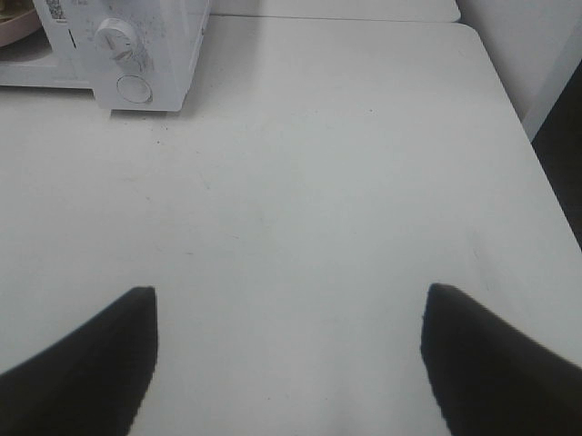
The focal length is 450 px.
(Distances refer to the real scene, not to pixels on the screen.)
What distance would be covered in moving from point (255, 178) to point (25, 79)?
0.286 metres

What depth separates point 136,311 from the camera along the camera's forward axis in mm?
102

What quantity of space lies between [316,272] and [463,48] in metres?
0.434

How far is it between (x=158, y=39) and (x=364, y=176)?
9.75 inches

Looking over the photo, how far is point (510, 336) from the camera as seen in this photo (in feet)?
0.297

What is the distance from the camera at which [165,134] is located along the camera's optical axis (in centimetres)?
51.4

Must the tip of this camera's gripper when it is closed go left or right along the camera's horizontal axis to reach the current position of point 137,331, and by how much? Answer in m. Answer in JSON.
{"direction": "left", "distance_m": 0.035}

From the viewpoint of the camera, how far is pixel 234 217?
1.442 ft

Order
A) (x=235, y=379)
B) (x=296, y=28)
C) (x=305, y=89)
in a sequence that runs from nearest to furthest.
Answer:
(x=235, y=379) → (x=305, y=89) → (x=296, y=28)

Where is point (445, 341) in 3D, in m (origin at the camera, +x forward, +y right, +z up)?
(0.107, 0.036, -0.033)

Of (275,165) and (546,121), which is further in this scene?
(546,121)

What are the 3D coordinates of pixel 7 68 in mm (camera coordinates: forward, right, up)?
(503, -311, 144)

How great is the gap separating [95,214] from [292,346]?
228mm

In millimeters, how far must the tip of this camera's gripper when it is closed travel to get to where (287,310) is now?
265

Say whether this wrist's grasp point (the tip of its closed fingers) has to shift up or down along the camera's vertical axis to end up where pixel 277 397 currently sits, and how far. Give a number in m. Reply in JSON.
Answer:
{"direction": "down", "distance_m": 0.113}

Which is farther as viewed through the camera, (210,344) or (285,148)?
(285,148)

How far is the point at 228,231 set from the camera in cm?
42.9

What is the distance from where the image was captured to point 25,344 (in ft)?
1.170

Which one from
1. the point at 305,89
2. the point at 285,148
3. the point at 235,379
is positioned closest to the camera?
the point at 235,379

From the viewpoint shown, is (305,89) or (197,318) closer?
(197,318)

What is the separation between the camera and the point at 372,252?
0.419 metres

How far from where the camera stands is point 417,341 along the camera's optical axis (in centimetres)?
36.5

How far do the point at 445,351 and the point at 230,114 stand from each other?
0.466 m

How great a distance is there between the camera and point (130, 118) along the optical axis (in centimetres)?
53.0

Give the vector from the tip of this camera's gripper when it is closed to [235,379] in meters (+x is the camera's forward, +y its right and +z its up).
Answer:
(0.222, -0.041, -0.103)

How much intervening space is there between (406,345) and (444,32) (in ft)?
1.637

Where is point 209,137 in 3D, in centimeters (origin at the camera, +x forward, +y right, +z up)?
(51.2, -9.2, 7.1)
